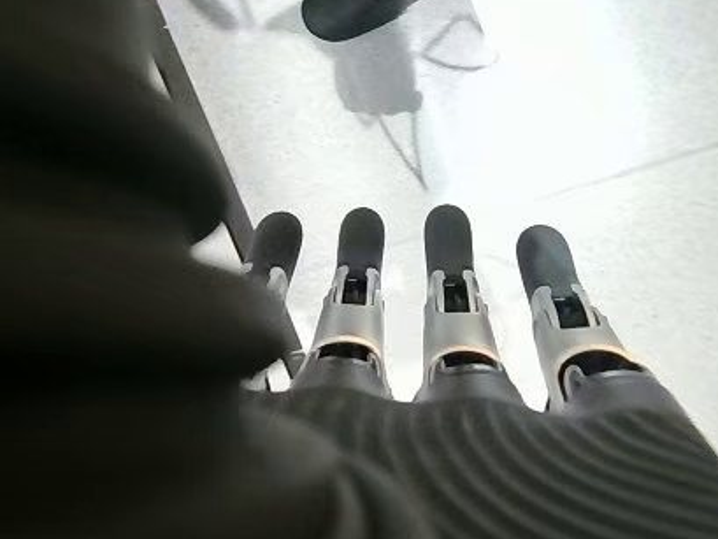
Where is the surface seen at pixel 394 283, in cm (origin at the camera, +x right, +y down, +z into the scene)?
(4.0, 1.5, 58.5)

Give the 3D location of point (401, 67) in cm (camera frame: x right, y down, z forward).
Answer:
(4.5, -21.2, 53.3)

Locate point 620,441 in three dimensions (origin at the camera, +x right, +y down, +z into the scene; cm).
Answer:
(3.3, 2.1, 6.6)

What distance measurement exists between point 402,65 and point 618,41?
20.6 centimetres

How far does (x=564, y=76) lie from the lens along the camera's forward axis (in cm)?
49.9

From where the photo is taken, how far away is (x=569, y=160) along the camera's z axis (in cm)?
52.1

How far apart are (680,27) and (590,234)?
0.207m

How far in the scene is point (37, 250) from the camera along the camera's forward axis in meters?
0.055

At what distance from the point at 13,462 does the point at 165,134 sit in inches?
1.70

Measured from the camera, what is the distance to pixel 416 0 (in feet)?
1.620

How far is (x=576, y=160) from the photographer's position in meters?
0.520

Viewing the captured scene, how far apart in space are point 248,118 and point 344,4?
158mm

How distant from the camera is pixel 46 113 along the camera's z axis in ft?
0.195

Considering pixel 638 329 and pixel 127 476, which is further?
pixel 638 329

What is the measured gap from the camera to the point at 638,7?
1.532 feet

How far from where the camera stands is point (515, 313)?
1.893 ft

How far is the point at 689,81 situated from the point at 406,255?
0.317 metres

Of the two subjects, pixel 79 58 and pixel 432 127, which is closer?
pixel 79 58

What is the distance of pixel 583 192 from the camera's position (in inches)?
20.73

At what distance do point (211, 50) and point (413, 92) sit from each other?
223 millimetres
